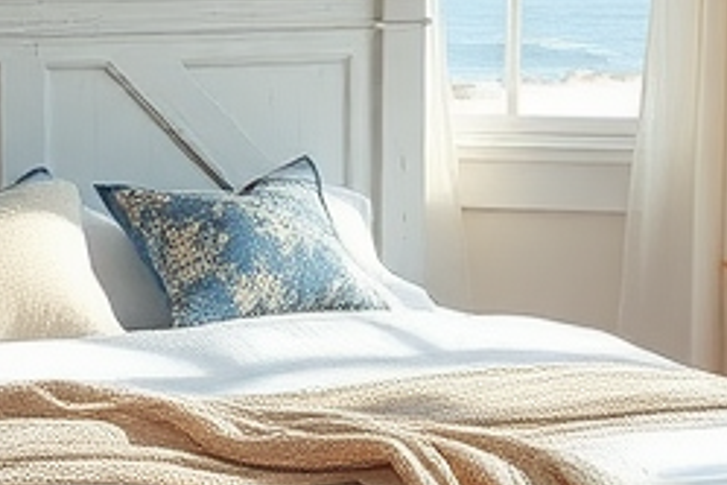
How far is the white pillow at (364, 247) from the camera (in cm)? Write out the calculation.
Endpoints: (331, 188), (415, 310)
True size ≈ 28.1 cm
Apparent size = √((415 − 331)² + (310 − 188)²) = 148 px
Focal length ≈ 2610 px
Distance from the camera = focal length × true size ÷ apparent size = 2610 × 28.1 ÷ 148 = 495.5 cm
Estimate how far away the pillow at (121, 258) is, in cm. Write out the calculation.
Endpoints: (89, 201), (154, 332)
True size ≈ 26.5 cm
Apparent size = √((154 − 89)² + (332 − 201)²) = 146 px
Distance from the camera = focal length × true size ÷ apparent size = 2610 × 26.5 ÷ 146 = 473.7 cm
